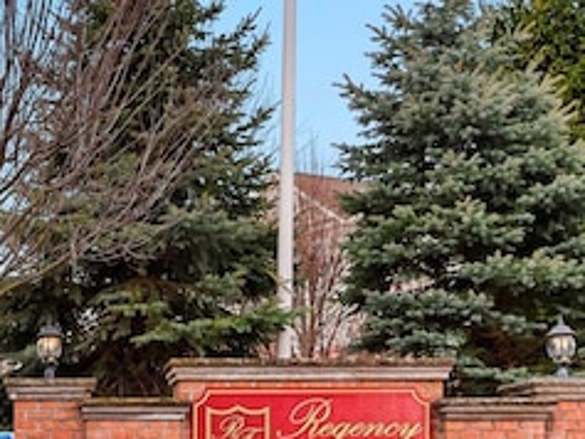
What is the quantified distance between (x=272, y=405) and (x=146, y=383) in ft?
10.2

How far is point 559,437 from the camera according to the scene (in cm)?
1182

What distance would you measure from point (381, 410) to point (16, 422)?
3.48m

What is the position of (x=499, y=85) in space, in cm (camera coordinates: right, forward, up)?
(242, 1490, 159)

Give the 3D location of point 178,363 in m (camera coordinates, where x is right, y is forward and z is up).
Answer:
(-1.08, 11.47, -1.38)

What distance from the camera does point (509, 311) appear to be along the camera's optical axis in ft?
48.4

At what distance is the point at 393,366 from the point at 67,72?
161 inches

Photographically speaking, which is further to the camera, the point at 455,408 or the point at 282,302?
the point at 282,302

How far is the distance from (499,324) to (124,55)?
5640 millimetres

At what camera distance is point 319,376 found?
1150 centimetres

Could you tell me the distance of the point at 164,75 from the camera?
1348 cm

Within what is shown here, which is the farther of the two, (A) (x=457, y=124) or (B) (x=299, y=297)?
(B) (x=299, y=297)

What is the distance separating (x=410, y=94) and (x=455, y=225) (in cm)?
187

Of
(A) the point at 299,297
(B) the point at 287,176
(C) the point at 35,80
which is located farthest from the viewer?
(A) the point at 299,297

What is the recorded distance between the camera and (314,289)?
22.2 meters

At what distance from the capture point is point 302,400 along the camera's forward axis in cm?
1145

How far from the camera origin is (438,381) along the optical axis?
38.2 ft

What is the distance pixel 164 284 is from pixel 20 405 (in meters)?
3.05

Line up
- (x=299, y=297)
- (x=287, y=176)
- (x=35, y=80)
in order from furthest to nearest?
(x=299, y=297)
(x=287, y=176)
(x=35, y=80)

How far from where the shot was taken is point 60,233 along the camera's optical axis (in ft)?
38.5

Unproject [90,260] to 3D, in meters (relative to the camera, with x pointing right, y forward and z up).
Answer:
(-2.15, 12.67, -0.43)

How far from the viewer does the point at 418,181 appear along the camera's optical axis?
49.4ft

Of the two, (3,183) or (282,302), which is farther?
(282,302)
